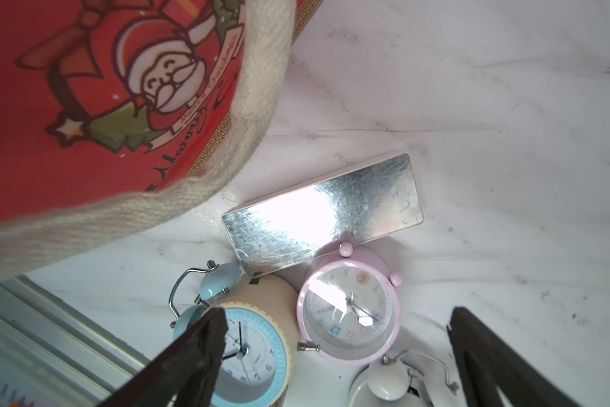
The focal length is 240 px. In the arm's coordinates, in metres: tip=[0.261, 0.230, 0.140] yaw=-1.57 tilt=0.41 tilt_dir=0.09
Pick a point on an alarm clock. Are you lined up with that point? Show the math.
Alarm clock: pixel (348, 305)
Going straight down, the gripper lands at: (342, 247)
Error right in the image ≈ 0.005 m
Error up in the image ≈ -0.050 m
Image right, in the arm's axes = (cos(yaw), sin(yaw)) = (cos(-1.57), sin(-1.57)) = (0.001, -1.000)
Image up, in the arm's axes = (-sin(yaw), cos(yaw)) = (1.000, 0.001)
Move = error right · image right + error up · image up = 0.005 · (0.001, -1.000) + (-0.050) · (1.000, 0.001) = (-0.050, -0.005) m
New position = tip + move = (0.261, 0.230) + (-0.050, -0.005) = (0.211, 0.225) m
Distance to move = √((-0.050)² + (-0.005)²) = 0.050 m
Lined up (within 0.02 m)? 0.050 ≥ 0.02, so no
